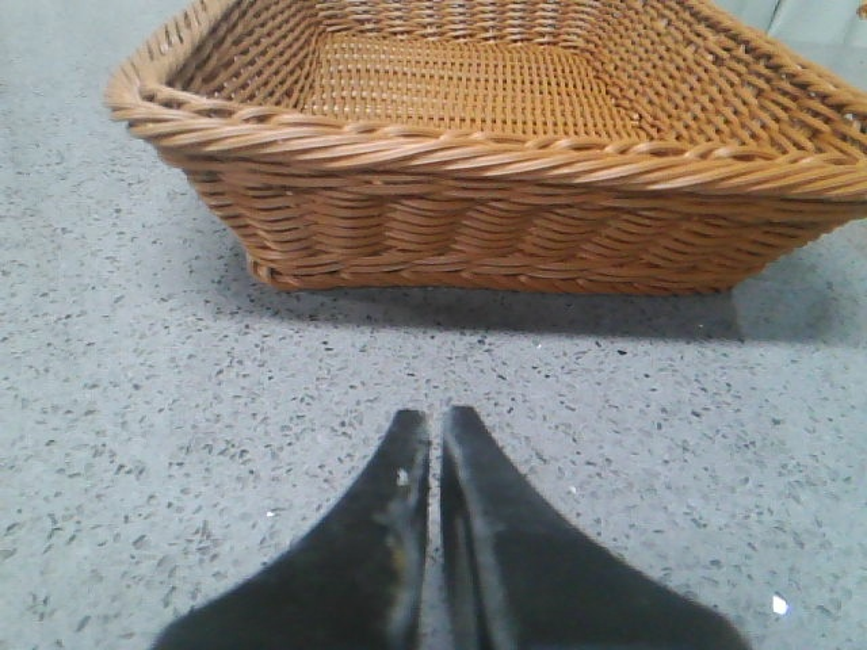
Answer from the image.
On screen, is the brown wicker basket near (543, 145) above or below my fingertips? above
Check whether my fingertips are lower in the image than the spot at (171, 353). yes
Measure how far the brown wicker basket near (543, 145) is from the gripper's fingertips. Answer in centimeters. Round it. 10 cm
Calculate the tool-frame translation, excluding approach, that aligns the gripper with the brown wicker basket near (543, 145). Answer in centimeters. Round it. right by 3 cm, up by 5 cm
